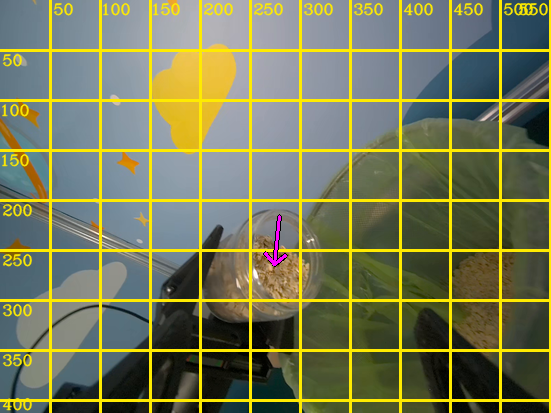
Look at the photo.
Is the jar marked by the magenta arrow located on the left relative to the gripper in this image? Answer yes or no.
yes
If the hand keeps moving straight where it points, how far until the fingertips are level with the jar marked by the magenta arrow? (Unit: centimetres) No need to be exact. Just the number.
8
